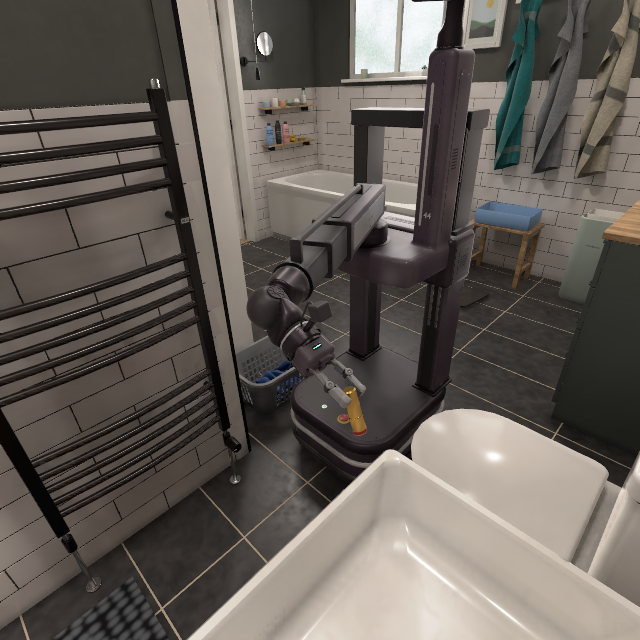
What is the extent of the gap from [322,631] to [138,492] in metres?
1.10

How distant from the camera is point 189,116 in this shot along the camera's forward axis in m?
1.05

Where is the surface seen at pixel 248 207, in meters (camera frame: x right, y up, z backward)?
(-0.680, 1.070, -3.841)

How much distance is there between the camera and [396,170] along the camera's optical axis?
3608mm

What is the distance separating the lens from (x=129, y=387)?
1.20m

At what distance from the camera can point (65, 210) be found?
927 millimetres

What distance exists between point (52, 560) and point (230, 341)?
0.83m

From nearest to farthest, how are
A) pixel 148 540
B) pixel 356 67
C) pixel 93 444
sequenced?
1. pixel 93 444
2. pixel 148 540
3. pixel 356 67

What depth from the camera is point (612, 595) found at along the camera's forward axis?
1.340ft

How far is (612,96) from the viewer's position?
2292 mm

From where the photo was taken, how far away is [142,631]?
113.7 centimetres

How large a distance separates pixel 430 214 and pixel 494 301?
6.088 ft

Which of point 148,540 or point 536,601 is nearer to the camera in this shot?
point 536,601

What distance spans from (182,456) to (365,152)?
1234 millimetres

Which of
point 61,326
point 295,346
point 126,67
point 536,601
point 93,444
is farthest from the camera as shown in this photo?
point 93,444

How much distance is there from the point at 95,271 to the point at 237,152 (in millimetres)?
2972

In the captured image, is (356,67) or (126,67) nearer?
(126,67)

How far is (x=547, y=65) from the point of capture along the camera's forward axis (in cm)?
256.3

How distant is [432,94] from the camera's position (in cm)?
101.4

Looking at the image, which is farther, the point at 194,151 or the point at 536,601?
the point at 194,151

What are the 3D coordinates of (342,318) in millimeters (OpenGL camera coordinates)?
(147, 10, -2635)

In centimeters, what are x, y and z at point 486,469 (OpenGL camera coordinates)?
(42.0, -37.7, -101.9)

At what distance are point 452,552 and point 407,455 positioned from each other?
3.438ft
